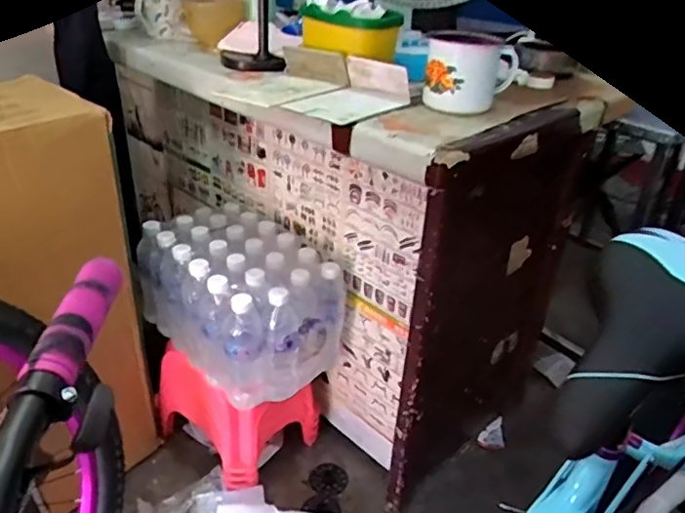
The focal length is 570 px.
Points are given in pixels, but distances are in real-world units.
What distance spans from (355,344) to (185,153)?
0.605 m

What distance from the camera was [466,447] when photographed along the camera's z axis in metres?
1.257

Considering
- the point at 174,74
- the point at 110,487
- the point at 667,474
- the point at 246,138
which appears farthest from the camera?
the point at 246,138

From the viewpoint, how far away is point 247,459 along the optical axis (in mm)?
1066

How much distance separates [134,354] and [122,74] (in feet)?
2.487

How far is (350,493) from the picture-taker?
3.745 ft

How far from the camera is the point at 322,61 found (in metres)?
0.859

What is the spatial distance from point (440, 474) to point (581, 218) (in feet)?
2.939

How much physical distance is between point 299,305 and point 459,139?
1.342 ft

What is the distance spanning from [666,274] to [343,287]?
0.601m

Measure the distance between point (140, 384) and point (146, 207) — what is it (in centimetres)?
64.3

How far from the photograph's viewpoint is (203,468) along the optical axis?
1.150 metres

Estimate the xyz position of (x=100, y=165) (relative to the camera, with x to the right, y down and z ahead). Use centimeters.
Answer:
(-35.5, -13.3, 83.3)

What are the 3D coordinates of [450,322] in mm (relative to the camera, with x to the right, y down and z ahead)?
(205, 125, 1081)

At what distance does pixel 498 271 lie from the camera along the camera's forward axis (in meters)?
1.086

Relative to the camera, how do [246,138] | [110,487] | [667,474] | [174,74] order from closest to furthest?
1. [667,474]
2. [110,487]
3. [174,74]
4. [246,138]

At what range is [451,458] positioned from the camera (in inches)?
48.25

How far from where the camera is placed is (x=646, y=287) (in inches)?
22.75

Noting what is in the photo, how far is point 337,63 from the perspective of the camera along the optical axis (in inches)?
33.32

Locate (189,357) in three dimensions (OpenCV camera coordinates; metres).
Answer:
(-0.277, 0.183, 1.033)

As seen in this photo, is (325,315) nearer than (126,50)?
Yes

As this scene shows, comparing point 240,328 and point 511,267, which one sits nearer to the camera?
point 240,328
